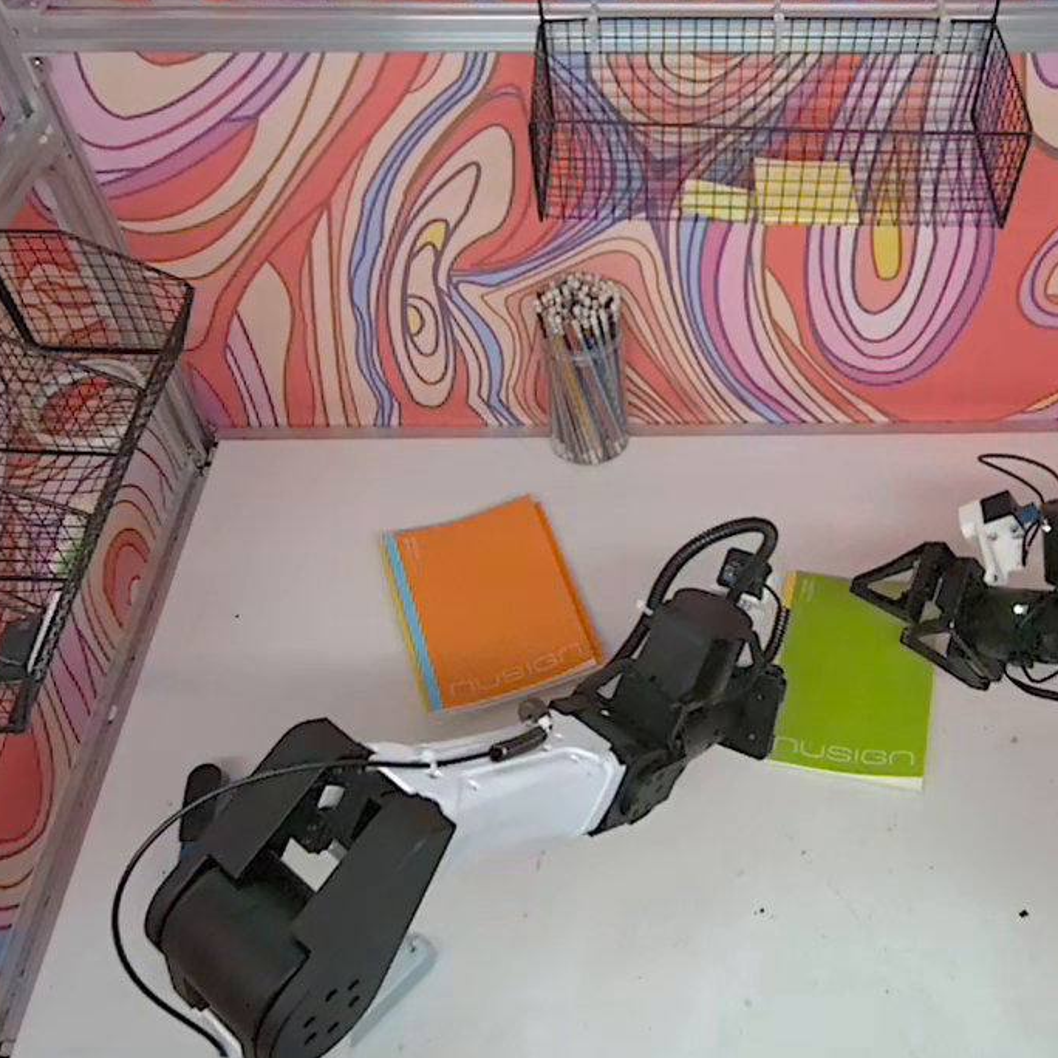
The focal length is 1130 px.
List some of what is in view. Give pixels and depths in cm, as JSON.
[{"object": "remaining cream lined notebook", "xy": [489, 602], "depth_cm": 105.5}, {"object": "yellow sticky notes", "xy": [809, 195], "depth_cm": 84.1}, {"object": "metal pen cup", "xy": [587, 347], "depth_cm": 108.9}]
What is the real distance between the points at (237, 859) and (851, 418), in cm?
89.3
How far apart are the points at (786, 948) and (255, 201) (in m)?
0.809
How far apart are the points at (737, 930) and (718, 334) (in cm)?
59.5
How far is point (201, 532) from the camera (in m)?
1.157
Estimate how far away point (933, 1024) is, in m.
0.850
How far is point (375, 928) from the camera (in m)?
0.476
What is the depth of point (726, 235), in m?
1.094
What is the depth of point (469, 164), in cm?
103.2
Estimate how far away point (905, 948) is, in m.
0.881
